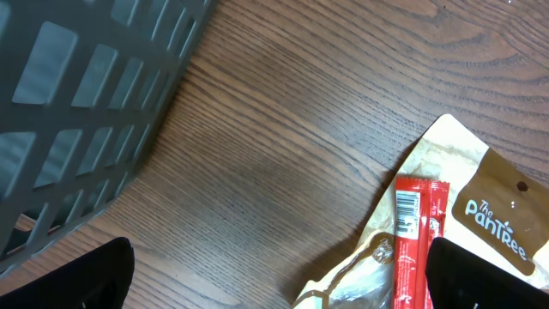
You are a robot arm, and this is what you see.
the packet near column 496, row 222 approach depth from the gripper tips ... 8.5 centimetres
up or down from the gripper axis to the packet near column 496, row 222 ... Down
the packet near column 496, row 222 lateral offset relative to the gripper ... Right: 15.8 centimetres
